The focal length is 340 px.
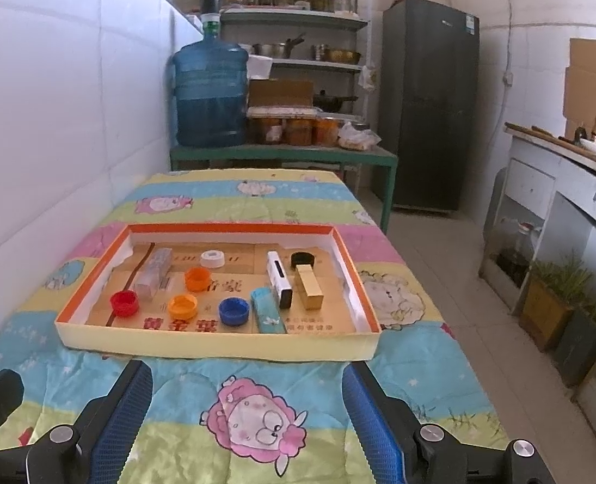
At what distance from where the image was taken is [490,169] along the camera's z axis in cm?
203.7

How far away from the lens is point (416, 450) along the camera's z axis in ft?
0.22

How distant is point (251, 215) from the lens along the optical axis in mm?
583

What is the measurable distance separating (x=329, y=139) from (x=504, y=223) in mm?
928

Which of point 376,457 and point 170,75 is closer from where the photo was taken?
point 376,457

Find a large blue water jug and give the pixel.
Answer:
[210,92]

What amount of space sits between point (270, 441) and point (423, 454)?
17.4cm

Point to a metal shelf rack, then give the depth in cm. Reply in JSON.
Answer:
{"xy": [294, 13], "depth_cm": 182.3}

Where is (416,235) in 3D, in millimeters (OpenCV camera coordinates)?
(713, -50, 1932)

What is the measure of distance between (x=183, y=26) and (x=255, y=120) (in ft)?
1.78

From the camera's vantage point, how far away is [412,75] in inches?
72.44

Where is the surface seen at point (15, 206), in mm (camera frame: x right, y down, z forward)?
(-345, -56, 307)

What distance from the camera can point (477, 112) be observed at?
2.07 metres

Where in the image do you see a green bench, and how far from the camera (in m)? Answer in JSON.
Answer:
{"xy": [283, 156], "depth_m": 1.141}

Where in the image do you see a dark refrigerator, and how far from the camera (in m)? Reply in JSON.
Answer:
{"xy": [428, 103], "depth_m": 1.929}

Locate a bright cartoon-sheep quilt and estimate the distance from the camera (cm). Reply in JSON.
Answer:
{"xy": [256, 476], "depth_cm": 18.1}

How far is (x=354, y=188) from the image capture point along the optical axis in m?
2.43

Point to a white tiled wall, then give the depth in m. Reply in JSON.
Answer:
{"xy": [38, 111], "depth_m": 0.341}

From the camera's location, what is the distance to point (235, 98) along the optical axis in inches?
43.52

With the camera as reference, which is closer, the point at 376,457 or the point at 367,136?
the point at 376,457

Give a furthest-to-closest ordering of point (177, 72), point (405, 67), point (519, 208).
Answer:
1. point (405, 67)
2. point (519, 208)
3. point (177, 72)

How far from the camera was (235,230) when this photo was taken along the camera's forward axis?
1.529 ft

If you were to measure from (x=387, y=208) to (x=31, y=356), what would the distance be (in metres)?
1.22
